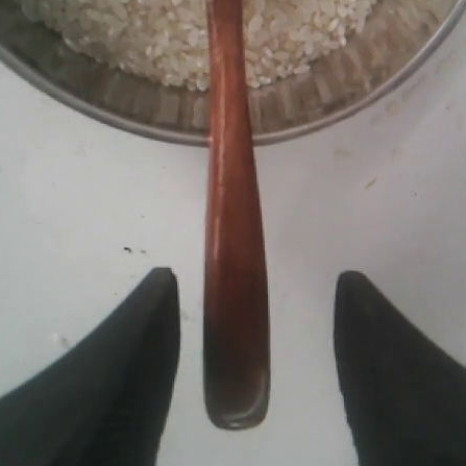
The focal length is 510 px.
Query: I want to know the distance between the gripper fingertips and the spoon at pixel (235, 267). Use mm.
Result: The Euclidean distance from the gripper fingertips to the spoon at pixel (235, 267) is 20 millimetres.
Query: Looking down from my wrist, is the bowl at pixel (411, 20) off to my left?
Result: nope
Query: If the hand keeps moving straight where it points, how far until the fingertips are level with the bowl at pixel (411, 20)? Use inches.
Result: The remaining forward travel before the fingers are even with the bowl at pixel (411, 20) is 1.7 inches.
